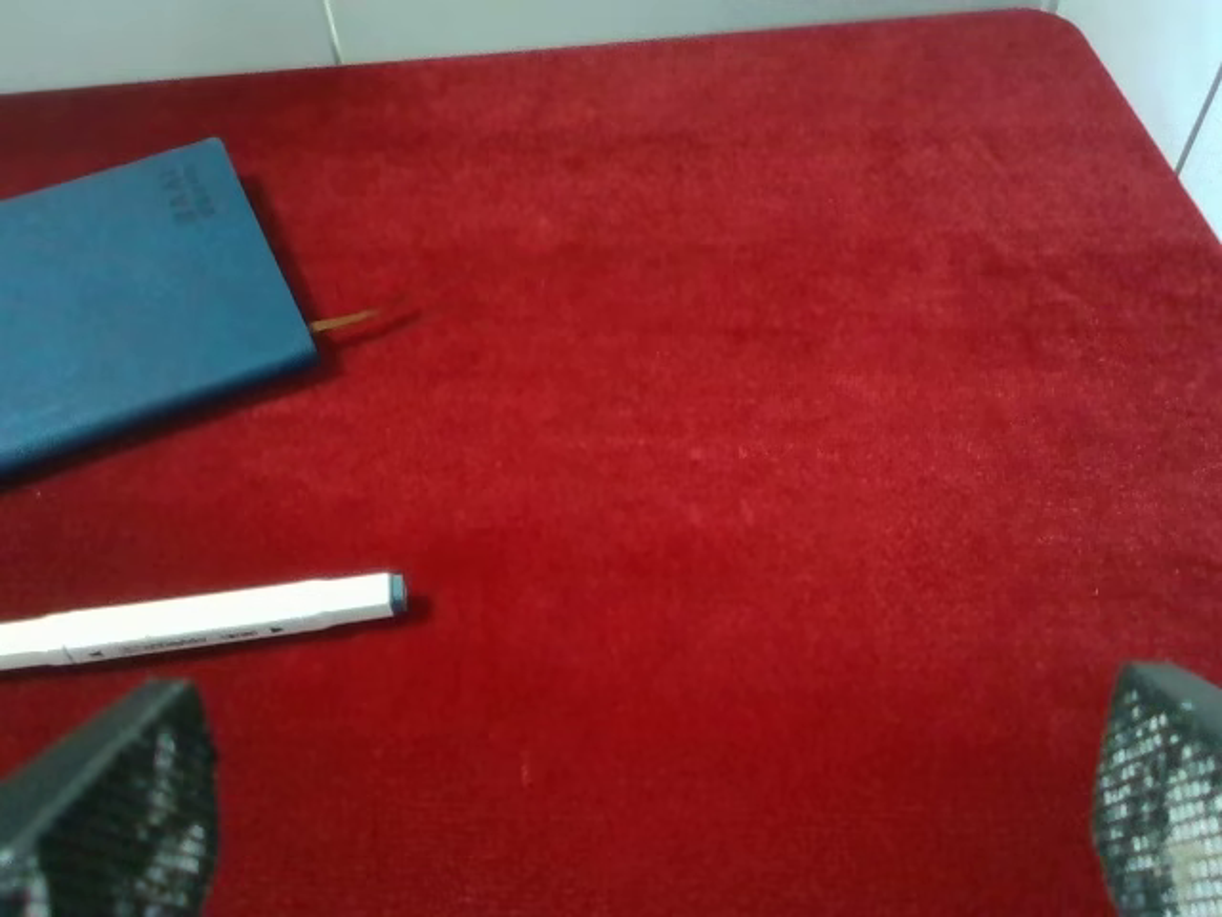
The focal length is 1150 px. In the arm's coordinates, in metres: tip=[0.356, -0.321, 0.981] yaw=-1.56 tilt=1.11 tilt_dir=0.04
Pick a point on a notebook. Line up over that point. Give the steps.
Notebook: at (134, 308)
Where the gripper would land: below the image
Gap right in the image ≈ -0.220 m
Gap up in the image ≈ 0.327 m
Image right, in the arm's axes = (cos(yaw), sin(yaw)) = (cos(-1.56), sin(-1.56)) = (0.011, -1.000)
Image up, in the arm's axes = (-sin(yaw), cos(yaw)) = (1.000, 0.011)
Move = gap right · image right + gap up · image up = -0.220 · (0.011, -1.000) + 0.327 · (1.000, 0.011) = (0.325, 0.224) m
Goal = tip + move = (0.356, -0.321) + (0.325, 0.224) = (0.681, -0.097) m
Distance to move = √(0.325² + 0.224²) = 0.395 m
Lined up before the move (within 0.02 m)? 0.395 ≥ 0.02, so no
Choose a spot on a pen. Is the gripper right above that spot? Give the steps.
Pen: at (201, 619)
Where the gripper would land: below the image
Gap right in the image ≈ -0.158 m
Gap up in the image ≈ 0.171 m
Image right, in the arm's axes = (cos(yaw), sin(yaw)) = (cos(-1.56), sin(-1.56)) = (0.011, -1.000)
Image up, in the arm's axes = (-sin(yaw), cos(yaw)) = (1.000, 0.011)
Move = gap right · image right + gap up · image up = -0.158 · (0.011, -1.000) + 0.171 · (1.000, 0.011) = (0.169, 0.160) m
Goal = tip + move = (0.356, -0.321) + (0.169, 0.160) = (0.525, -0.161) m
Distance to move = √(0.169² + 0.160²) = 0.233 m
Lined up (within 0.02 m)? 0.233 ≥ 0.02, so no
